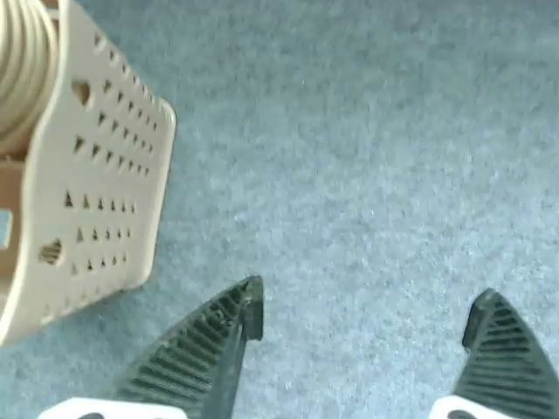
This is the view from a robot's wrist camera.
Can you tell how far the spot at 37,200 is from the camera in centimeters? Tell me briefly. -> Roughly 15.2 centimeters from the viewpoint.
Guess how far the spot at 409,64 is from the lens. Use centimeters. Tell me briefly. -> The camera is 30.3 centimeters from the spot at 409,64.
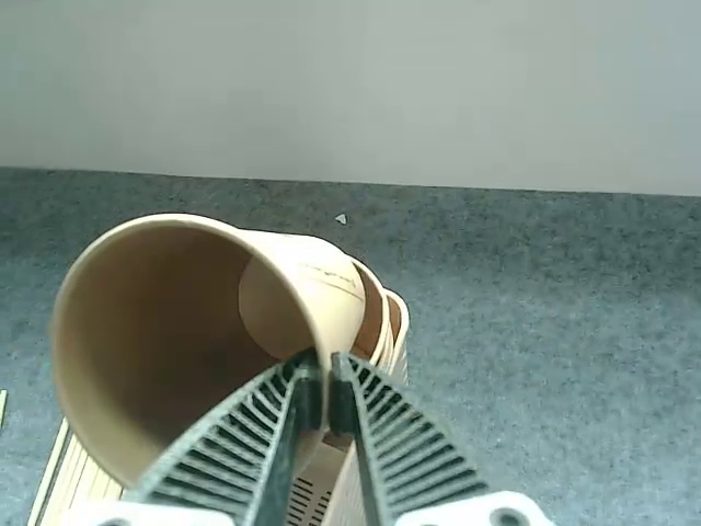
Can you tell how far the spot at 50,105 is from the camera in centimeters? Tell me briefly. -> Roughly 45.4 centimeters from the viewpoint.
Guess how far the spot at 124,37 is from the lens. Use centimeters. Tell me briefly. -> The camera is 37.9 centimeters from the spot at 124,37.
